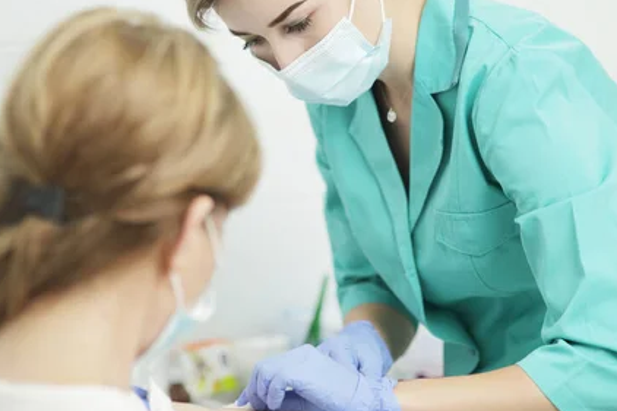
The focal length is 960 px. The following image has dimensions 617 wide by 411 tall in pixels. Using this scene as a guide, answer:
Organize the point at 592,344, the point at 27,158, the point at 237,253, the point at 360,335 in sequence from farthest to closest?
the point at 237,253 → the point at 360,335 → the point at 592,344 → the point at 27,158

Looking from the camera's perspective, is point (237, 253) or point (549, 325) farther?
point (237, 253)

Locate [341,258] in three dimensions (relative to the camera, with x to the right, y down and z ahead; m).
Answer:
(0.06, 0.09, 1.69)

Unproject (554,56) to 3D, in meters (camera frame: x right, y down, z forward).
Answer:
(0.33, -0.20, 1.28)

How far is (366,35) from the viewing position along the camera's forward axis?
134 centimetres

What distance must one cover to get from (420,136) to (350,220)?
0.22 meters

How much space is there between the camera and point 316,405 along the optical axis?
4.05 feet

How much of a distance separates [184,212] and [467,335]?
789 millimetres

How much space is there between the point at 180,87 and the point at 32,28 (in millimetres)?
1084

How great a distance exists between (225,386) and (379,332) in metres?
0.48

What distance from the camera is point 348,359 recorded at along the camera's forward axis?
1.37 m

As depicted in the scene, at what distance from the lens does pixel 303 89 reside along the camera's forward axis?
1.37m

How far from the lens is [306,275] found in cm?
213

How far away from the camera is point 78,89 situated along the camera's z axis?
0.84 meters

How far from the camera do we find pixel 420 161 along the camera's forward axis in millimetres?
1422

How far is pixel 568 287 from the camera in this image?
1192 millimetres

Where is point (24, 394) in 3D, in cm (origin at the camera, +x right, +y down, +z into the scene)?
(-25, 16, 85)

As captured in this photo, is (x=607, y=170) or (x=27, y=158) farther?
(x=607, y=170)

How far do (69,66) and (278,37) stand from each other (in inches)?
19.8

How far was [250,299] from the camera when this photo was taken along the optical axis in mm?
2110

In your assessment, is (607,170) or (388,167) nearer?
(607,170)

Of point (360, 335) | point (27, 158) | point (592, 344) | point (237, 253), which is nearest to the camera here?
point (27, 158)

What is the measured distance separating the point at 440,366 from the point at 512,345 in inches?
24.9
